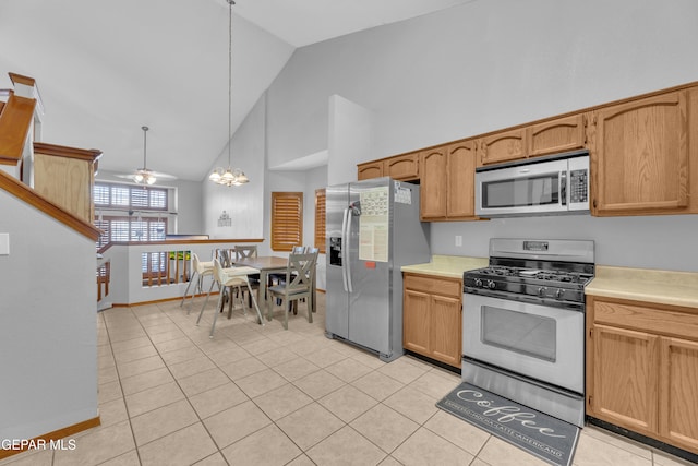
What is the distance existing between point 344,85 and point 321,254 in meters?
3.05

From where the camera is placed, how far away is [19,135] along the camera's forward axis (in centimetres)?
192

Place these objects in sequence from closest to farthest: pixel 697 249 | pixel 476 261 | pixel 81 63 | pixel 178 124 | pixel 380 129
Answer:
pixel 697 249 < pixel 476 261 < pixel 380 129 < pixel 81 63 < pixel 178 124

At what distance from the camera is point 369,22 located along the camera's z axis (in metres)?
3.43

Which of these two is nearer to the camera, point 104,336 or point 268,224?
point 104,336

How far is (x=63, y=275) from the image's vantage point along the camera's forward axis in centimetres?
178

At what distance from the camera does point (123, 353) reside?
117 inches

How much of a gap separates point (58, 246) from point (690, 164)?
12.4 feet

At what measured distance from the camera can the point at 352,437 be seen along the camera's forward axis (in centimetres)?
181

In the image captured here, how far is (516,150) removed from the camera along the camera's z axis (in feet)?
8.07

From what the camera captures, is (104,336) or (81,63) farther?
(81,63)

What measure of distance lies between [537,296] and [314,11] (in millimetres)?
3612

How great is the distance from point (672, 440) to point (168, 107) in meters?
8.13

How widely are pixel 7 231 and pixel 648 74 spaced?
4.24 m

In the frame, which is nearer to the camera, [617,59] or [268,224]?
[617,59]

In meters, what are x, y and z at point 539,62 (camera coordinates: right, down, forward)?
(1.70, -1.52, 2.68)

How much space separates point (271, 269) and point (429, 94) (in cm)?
289

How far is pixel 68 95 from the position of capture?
560 cm

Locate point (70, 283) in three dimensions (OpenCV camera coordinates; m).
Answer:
(-1.68, 0.30, 1.80)

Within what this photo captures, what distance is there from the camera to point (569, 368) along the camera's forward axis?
6.33 feet

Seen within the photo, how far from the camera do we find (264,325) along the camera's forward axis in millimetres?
3803

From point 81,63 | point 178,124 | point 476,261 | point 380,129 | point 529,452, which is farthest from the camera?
point 178,124

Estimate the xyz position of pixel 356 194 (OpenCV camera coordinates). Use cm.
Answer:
(7, -40, 311)
